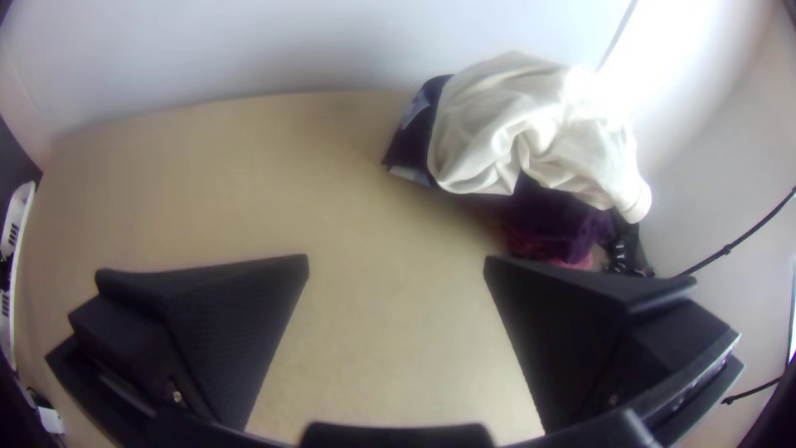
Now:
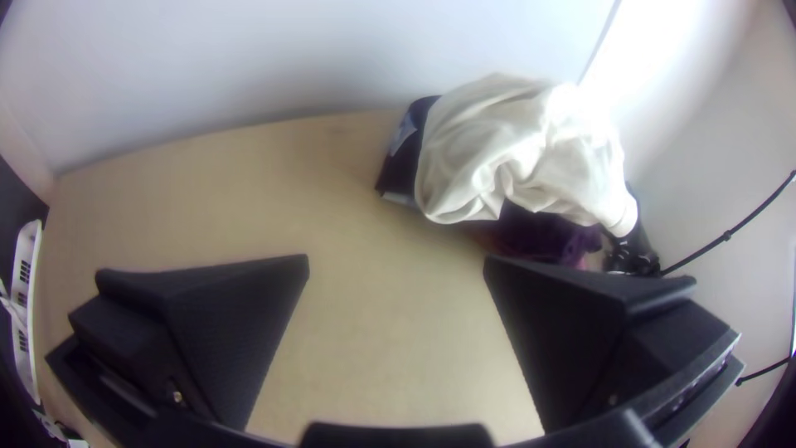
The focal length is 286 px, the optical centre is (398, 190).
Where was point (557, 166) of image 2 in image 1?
[574, 143]
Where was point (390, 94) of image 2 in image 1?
[399, 75]
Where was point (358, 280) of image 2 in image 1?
[357, 255]
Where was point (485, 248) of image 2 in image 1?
[493, 235]
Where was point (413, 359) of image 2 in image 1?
[411, 345]
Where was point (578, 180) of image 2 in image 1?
[595, 157]
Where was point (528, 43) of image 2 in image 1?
[541, 41]
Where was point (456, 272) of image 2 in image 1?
[461, 255]
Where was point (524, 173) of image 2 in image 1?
[541, 147]
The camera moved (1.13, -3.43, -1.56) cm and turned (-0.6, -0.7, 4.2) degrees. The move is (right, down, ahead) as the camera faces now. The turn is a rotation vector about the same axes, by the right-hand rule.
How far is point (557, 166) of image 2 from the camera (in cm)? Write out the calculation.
Match in image 1: (574, 143)
Lens distortion: too large to triangulate
Depth: about 23.4 cm
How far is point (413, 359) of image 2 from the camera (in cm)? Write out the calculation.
Match in image 1: (411, 345)
Lens distortion: too large to triangulate
Depth: about 28.0 cm
